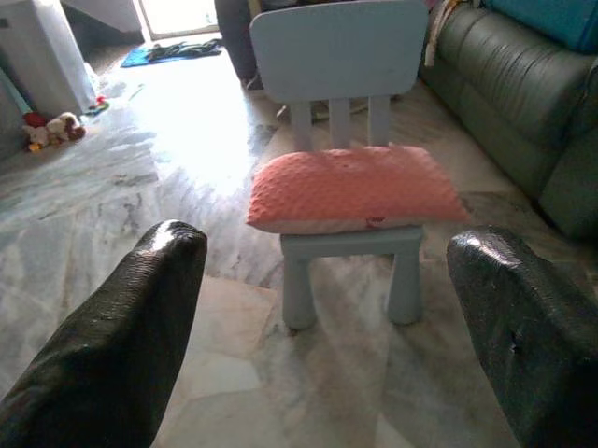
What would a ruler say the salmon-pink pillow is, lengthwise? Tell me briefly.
Approximately 15.9 in.
